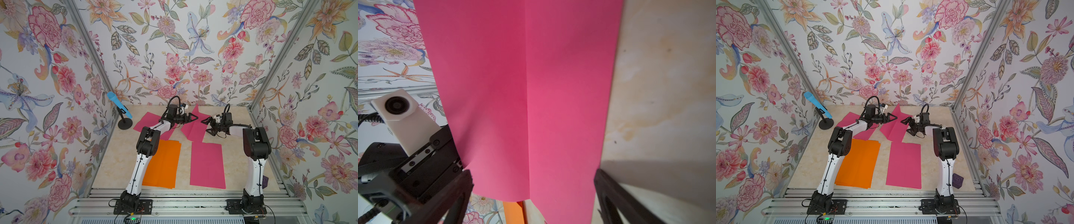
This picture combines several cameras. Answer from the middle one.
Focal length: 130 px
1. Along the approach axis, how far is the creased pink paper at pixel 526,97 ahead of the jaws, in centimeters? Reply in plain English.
The approach depth from the fingertips to the creased pink paper at pixel 526,97 is about 8 cm.
